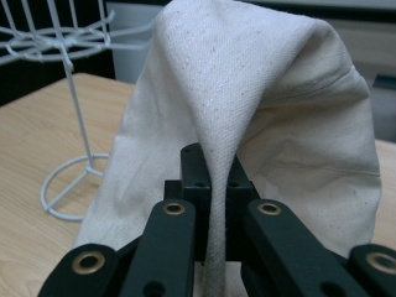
Depth check: is the surface at (79, 184) in front of the surface at (30, 78) from the camera's point of view? Return a boolean.

true

From this vantage point, how far off is the surface at (213, 229) in cm?

8.0 centimetres

Estimate how far the surface at (30, 78) lies from the surface at (74, 162) in the physical scene. Report lengths in cm.

120.3 centimetres

The surface at (74, 162) — depth in cm?

42.4 centimetres

Estimate depth: the surface at (210, 229). Report lengths in cm.

8.1 centimetres

Compute the depth of the surface at (174, 222) in camera coordinates. Report lengths in cm.

6.6 centimetres

The surface at (56, 177) and the surface at (79, 184): distance in cm?

4.2 centimetres

How far is the surface at (56, 177) from where the picture was taken in cm?

39.7 centimetres

